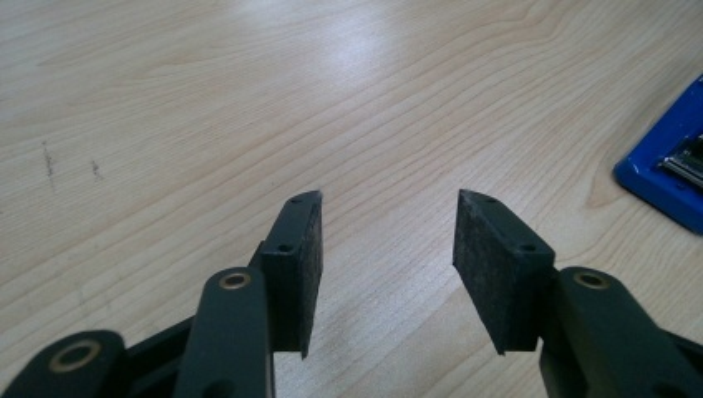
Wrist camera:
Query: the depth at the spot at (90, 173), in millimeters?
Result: ~187 millimeters
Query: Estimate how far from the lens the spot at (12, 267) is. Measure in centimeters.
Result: ~16 centimeters
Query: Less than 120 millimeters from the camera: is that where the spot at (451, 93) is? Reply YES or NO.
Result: NO
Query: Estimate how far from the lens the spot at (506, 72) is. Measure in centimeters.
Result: ~22 centimeters
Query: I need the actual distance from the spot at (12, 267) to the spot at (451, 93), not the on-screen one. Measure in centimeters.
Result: ~24 centimeters
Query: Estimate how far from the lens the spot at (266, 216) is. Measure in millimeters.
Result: ~170 millimeters
